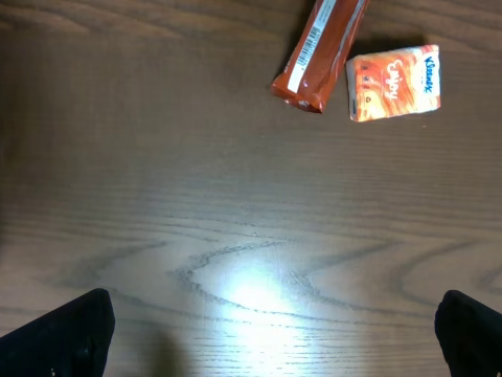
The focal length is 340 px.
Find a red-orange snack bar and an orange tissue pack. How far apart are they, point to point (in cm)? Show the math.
Red-orange snack bar: at (304, 83), depth ≈ 28.3 cm
Orange tissue pack: at (394, 76), depth ≈ 27.7 cm
Difference in the image plane ≈ 7.3 cm
Depth difference = 28.3 - 27.7 = 0.6 cm
Straight-line distance = √(difference in the image plane² + depth difference²) = √(7.3² + 0.6²) = 7.3 cm
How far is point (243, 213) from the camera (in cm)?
31.8
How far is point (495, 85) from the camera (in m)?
0.317
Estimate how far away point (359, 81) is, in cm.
27.7
